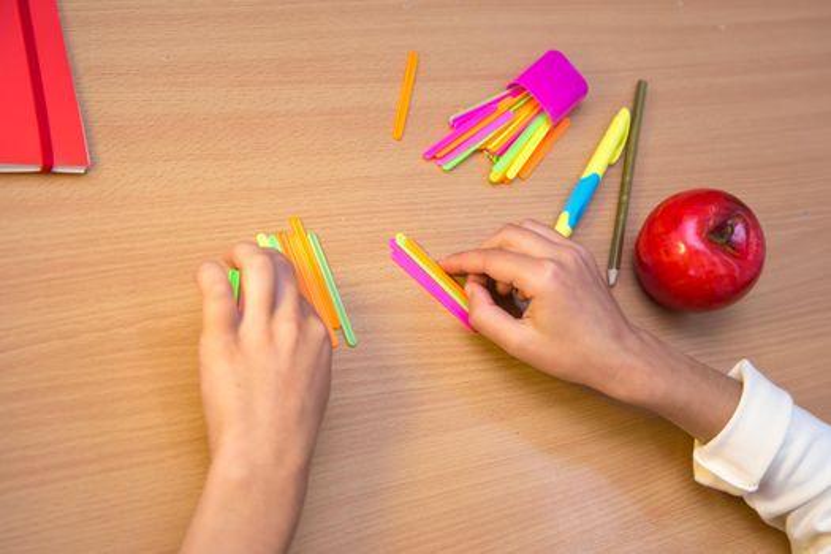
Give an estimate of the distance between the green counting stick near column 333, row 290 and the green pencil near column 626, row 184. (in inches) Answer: 9 inches
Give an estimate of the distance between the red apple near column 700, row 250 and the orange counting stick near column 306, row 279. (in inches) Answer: 9 inches
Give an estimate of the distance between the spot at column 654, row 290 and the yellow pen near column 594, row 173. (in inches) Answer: 3 inches
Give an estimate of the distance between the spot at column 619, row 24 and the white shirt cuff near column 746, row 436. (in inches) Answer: 13 inches
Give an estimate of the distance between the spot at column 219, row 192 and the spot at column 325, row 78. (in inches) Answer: 4 inches
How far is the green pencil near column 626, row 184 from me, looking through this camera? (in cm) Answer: 74 centimeters
